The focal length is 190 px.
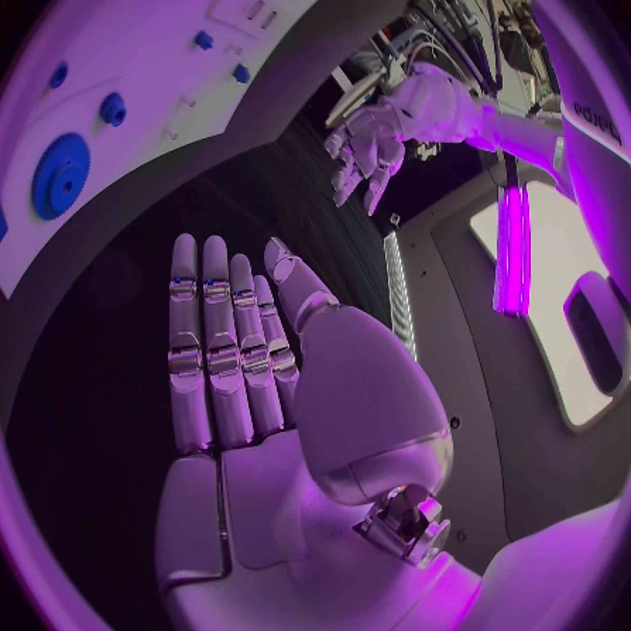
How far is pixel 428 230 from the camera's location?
224.4 cm

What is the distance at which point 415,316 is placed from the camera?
1.788 m

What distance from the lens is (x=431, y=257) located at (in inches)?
78.92

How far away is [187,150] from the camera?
0.241 metres

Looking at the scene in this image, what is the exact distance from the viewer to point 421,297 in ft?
6.065

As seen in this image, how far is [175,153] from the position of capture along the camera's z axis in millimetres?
218

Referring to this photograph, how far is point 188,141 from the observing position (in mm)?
216

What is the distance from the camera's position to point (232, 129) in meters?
0.319
